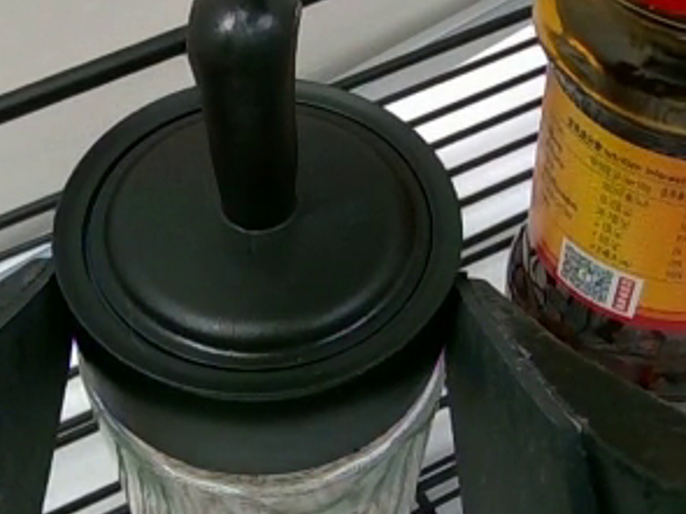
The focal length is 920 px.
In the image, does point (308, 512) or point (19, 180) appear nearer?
point (308, 512)

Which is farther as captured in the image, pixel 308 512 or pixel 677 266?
pixel 677 266

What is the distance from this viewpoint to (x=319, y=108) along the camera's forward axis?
5.48 inches

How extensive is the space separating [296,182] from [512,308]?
3.5cm

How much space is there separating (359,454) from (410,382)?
0.013 m

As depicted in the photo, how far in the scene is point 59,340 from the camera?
0.372 ft

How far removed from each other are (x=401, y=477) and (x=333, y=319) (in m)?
0.042

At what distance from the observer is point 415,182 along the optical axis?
0.442 ft

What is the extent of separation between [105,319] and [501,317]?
5.2cm

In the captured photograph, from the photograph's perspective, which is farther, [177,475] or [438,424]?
[177,475]

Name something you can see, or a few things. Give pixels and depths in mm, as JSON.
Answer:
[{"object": "black-capped whitish bottle", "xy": [263, 396], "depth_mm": 115}]

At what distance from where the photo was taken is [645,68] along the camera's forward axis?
15.1cm

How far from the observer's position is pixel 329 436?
0.410 feet

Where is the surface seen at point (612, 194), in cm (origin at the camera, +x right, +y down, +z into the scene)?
(5.2, -1.2, 17.8)

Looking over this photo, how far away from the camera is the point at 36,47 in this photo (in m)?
0.411

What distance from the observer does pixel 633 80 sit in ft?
0.506

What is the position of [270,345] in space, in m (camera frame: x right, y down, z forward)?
(-0.009, 0.011, 0.119)

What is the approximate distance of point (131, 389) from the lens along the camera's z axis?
0.121 meters
